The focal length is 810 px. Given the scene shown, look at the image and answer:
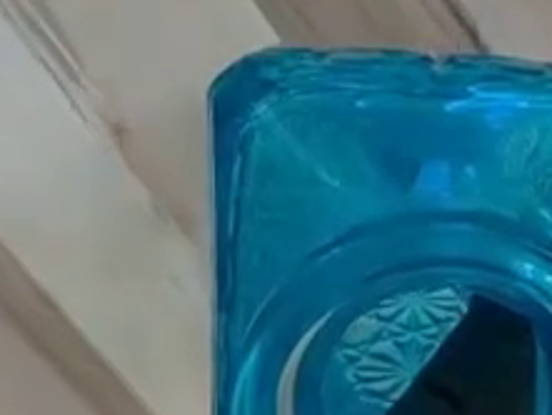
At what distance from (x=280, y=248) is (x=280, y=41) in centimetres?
9.8

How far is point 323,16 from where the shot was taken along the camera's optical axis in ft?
0.667

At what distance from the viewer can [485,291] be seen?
10.5cm

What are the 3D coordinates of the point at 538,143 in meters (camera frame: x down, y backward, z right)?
(-0.009, -0.111, 0.037)

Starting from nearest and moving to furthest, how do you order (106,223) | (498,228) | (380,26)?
(498,228), (380,26), (106,223)

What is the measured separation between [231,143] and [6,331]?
13.9 cm

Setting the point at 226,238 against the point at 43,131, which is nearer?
the point at 226,238

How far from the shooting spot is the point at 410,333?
113mm

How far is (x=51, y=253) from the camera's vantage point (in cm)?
23.1

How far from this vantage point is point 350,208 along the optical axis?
4.65 inches

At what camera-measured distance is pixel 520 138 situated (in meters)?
0.112

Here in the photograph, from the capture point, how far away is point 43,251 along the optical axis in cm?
23.1

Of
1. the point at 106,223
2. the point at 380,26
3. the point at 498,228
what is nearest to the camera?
the point at 498,228

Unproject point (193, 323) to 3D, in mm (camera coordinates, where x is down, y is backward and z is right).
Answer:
(31, -232, -20)

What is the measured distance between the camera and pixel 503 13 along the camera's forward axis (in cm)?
19.7

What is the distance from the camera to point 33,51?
216 mm

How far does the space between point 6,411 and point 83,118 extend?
8.5 cm

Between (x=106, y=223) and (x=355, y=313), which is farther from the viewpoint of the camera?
(x=106, y=223)

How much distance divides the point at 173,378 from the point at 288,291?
5.03 inches

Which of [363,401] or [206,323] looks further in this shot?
[206,323]

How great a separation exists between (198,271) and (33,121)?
5.5 centimetres

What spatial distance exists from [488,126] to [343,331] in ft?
0.117

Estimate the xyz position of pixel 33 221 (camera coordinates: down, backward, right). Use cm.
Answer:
(0.3, -22.9, -5.9)
